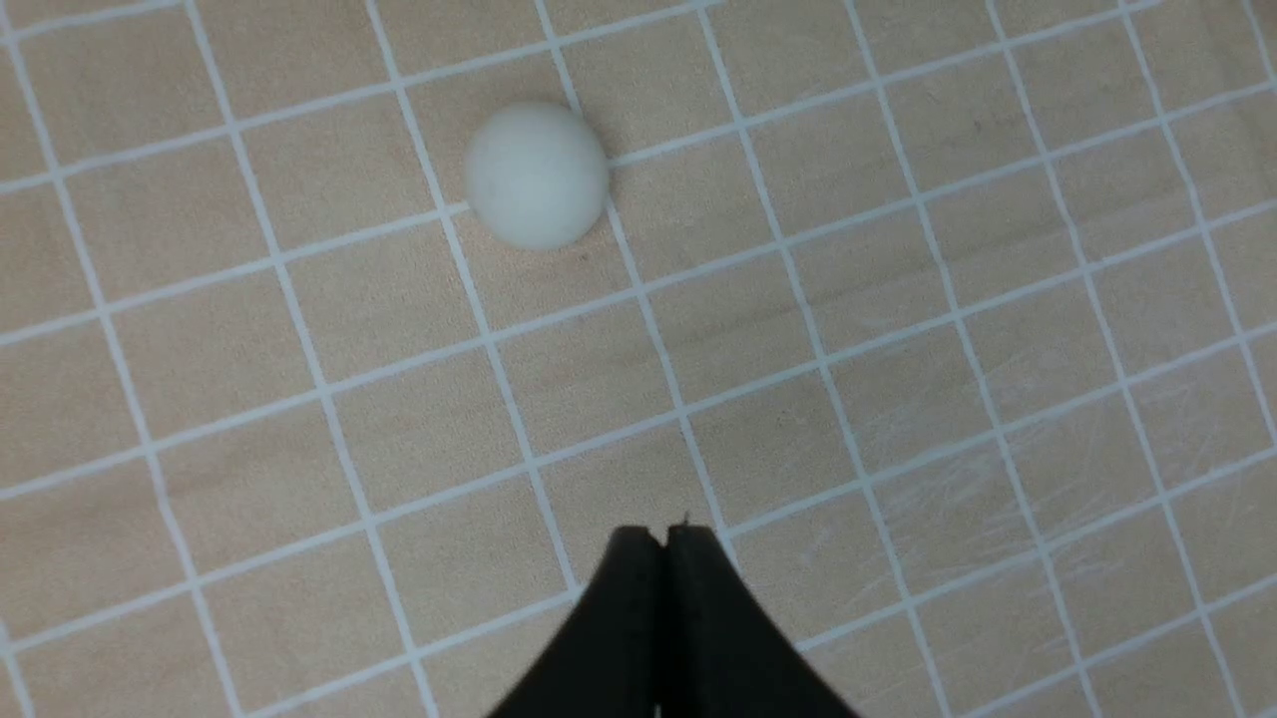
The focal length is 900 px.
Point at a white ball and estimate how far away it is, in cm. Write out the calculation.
Location: (534, 156)
Edges: (536, 103), (536, 249)
Apparent span = 249 - 103 = 146 px
Actual span: about 3.9 cm
Distance from the camera = focal length * actual span / apparent span = 900 * 3.9 / 146 = 24.0 cm
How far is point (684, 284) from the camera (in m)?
0.275
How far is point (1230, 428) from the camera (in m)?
0.304
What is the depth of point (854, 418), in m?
0.281
